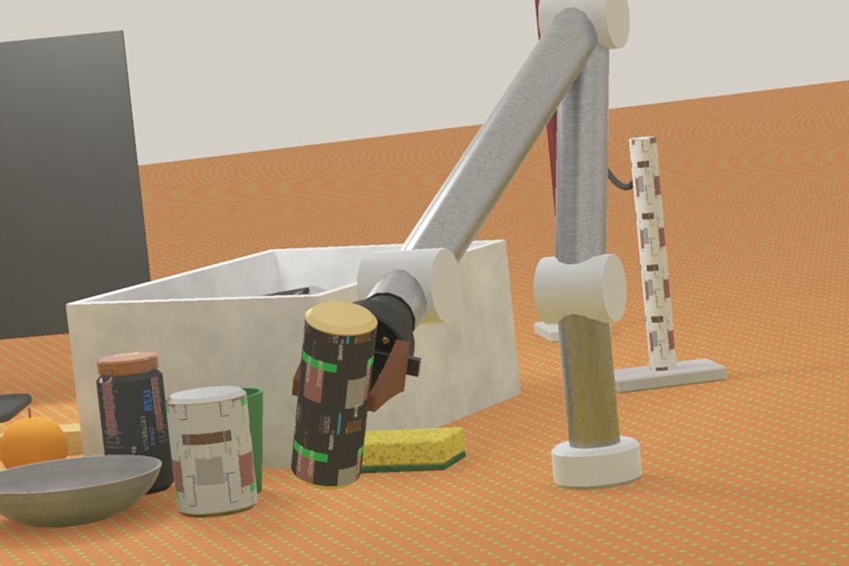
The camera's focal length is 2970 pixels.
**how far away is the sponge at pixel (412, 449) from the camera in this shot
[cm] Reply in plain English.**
The camera is 283 centimetres from the sponge at pixel (412, 449).

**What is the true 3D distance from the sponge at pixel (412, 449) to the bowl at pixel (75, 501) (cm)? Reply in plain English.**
The distance is about 34 centimetres.

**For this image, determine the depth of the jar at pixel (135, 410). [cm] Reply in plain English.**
The camera is 284 centimetres from the jar at pixel (135, 410).

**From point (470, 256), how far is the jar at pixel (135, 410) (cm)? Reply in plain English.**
Best guess: 48 centimetres.

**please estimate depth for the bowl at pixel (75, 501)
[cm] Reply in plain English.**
Roughly 269 centimetres.

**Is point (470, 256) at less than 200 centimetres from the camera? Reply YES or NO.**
NO

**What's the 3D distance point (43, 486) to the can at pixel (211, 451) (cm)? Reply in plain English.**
Just about 22 centimetres.

